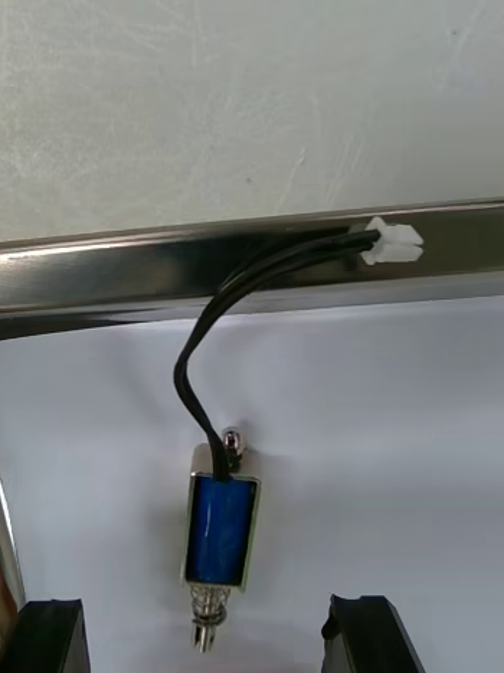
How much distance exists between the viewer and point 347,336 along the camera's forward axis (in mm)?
131

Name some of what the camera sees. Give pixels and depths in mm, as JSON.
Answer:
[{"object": "metal tray", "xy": [95, 268], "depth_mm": 90}]

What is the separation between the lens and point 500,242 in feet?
0.31

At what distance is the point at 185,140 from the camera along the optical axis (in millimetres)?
117

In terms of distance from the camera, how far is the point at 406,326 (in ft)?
0.43

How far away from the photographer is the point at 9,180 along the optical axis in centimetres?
11.6

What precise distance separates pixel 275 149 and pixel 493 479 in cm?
9.5

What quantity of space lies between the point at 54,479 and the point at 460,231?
0.10 m

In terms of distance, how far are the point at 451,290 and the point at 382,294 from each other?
16mm

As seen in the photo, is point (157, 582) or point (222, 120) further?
point (157, 582)

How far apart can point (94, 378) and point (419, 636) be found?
111mm

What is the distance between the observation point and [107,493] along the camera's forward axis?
0.13 m

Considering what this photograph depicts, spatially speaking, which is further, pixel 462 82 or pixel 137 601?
pixel 137 601

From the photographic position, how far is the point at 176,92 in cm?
11.5

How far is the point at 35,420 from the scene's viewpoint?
0.417 ft

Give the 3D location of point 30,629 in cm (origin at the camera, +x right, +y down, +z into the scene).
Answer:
(-3.7, 4.9, 9.1)

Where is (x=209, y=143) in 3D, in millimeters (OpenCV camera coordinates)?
(-9, -40, 118)

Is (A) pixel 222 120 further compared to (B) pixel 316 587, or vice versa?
(B) pixel 316 587
